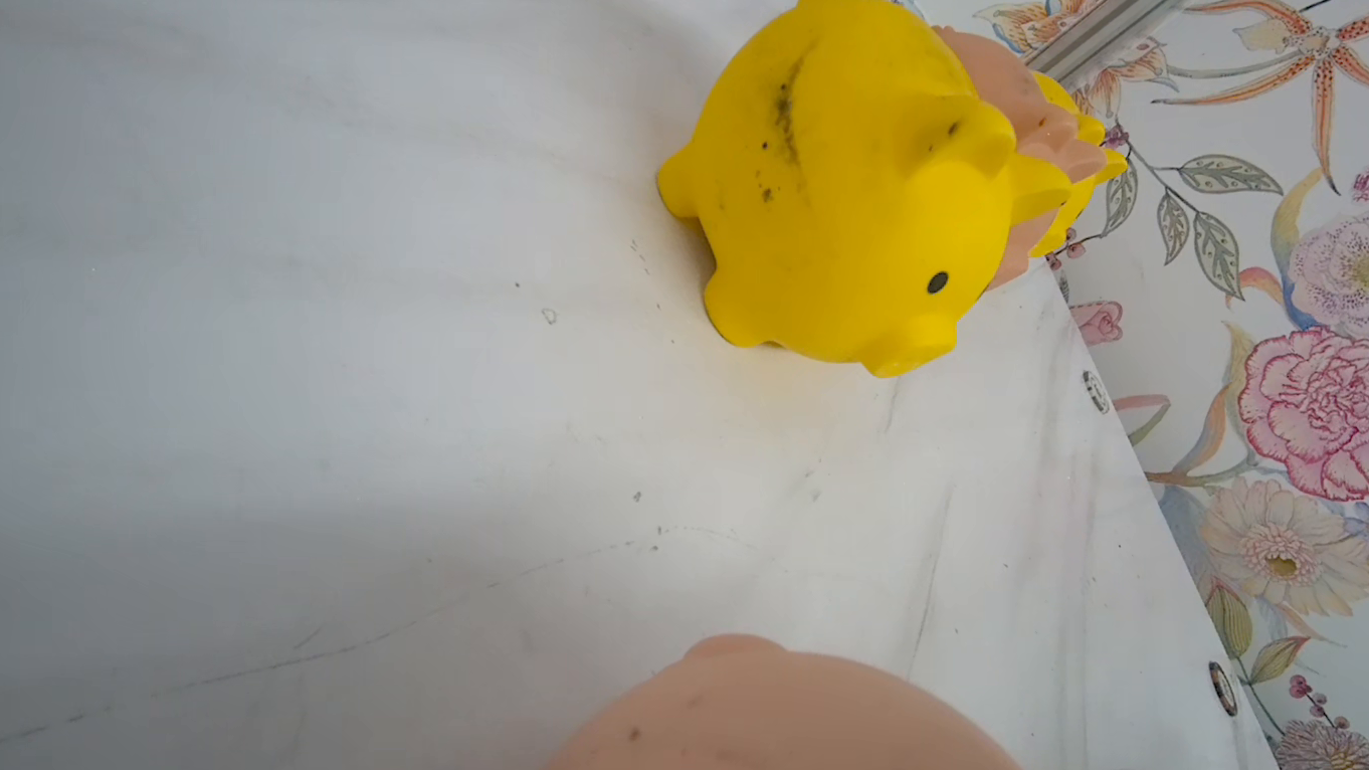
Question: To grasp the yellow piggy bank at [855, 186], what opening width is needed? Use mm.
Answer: 104 mm.

